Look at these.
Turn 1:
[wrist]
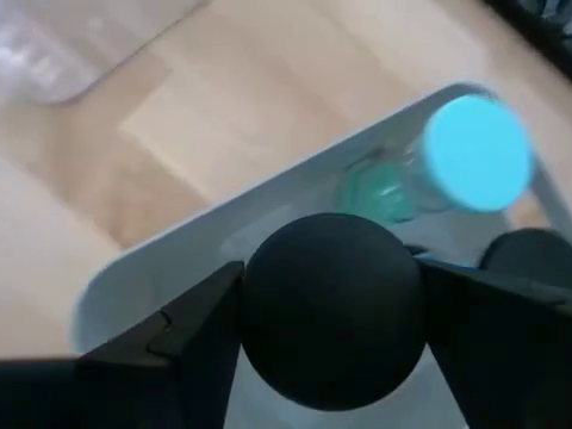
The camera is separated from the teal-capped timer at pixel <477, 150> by 138 millimeters.
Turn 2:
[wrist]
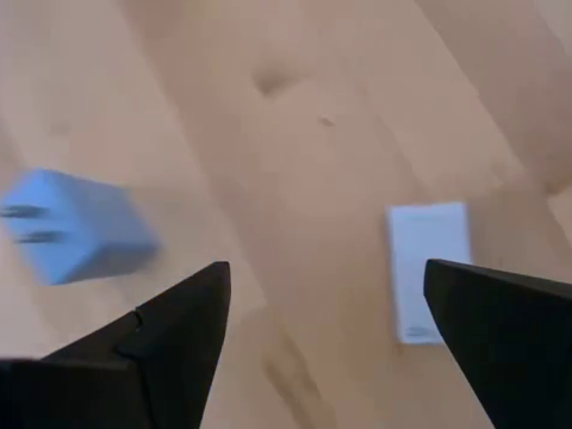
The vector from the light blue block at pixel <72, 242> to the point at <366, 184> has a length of 135 millimeters.
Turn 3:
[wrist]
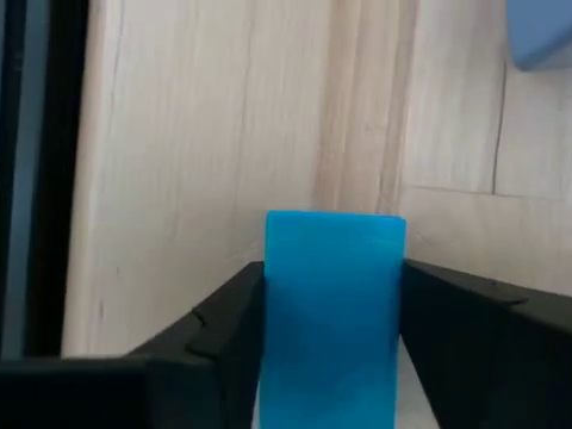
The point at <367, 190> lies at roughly 108 millimeters from the camera.
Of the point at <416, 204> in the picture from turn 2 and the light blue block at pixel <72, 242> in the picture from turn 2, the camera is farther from the point at <416, 204> in the picture from turn 2.
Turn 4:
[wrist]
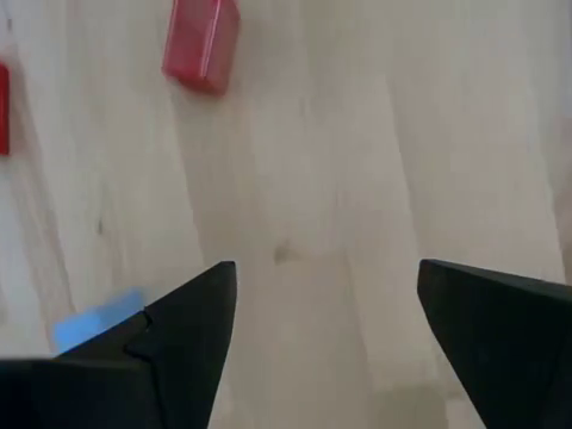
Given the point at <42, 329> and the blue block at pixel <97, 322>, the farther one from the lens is the point at <42, 329>.
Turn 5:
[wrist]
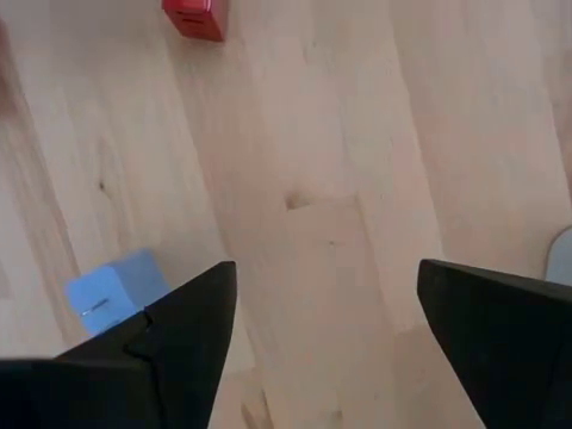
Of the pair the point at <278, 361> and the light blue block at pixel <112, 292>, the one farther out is the point at <278, 361>.
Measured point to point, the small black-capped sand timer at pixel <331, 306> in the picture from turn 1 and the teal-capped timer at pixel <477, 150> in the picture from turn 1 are 88 millimeters apart.
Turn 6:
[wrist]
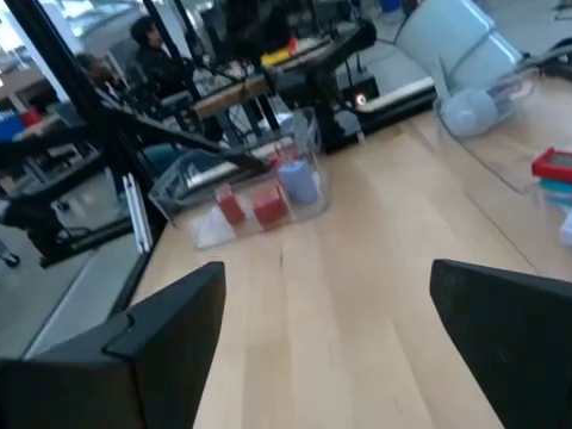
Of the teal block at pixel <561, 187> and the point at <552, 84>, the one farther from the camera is the point at <552, 84>.
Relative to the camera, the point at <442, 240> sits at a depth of 394 millimeters.
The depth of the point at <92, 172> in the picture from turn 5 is 250 millimeters.
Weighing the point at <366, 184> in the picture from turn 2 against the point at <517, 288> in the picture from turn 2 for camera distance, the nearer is the point at <517, 288> in the picture from turn 2.
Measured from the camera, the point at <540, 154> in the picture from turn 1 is 269 millimeters away.
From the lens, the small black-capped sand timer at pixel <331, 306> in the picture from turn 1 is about 90 millimeters away.
